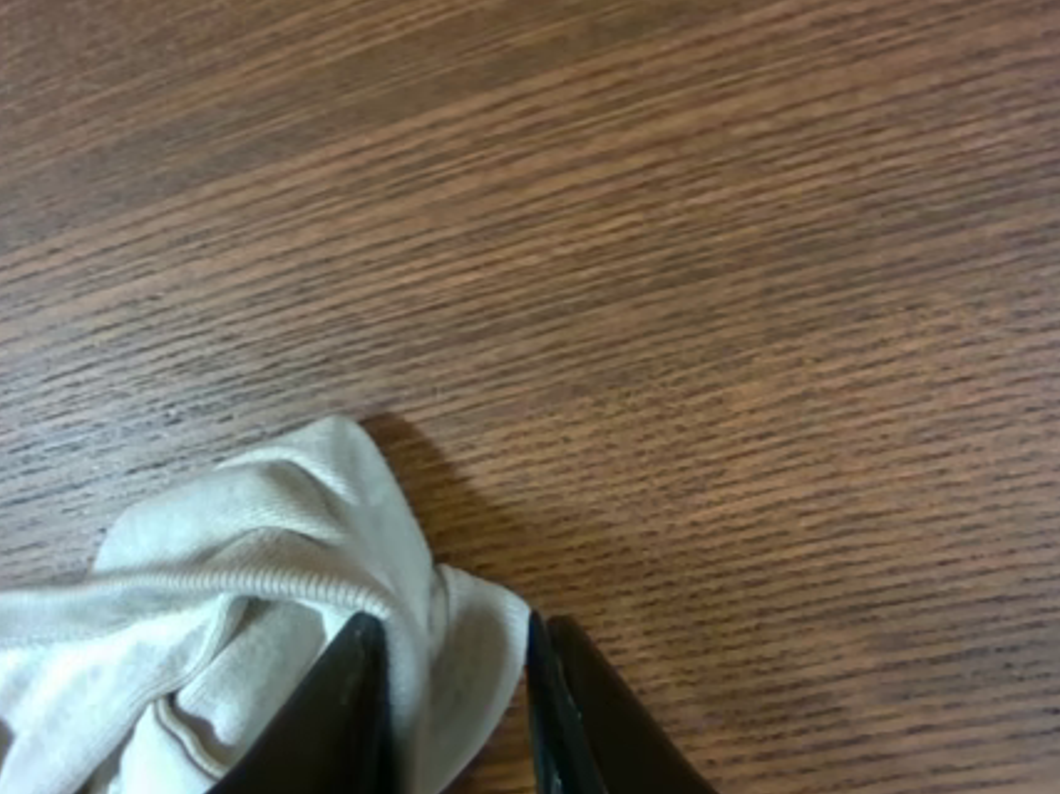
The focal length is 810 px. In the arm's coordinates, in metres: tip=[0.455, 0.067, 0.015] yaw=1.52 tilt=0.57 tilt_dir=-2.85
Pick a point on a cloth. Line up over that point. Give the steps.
Cloth: at (95, 691)
Spot straight below the gripper: (508, 611)
Gap right in the picture ~ -0.062 m
Gap up in the picture ~ -0.013 m
Picture right, in the arm's axes = (cos(yaw), sin(yaw)) = (cos(1.52), sin(1.52)) = (0.051, 0.999)
Picture up, in the arm's axes = (-sin(yaw), cos(yaw)) = (-0.999, 0.051)
Move = gap right * picture right + gap up * picture up = -0.062 * (0.051, 0.999) + (-0.013) * (-0.999, 0.051) = (0.010, -0.063) m
Target = tip + move = (0.455, 0.067) + (0.010, -0.063) = (0.465, 0.004) m
Distance to move = sqrt(0.010**2 + (-0.063)**2) = 0.064 m
Lined up already (within 0.02 m)? 0.064 >= 0.02, so no
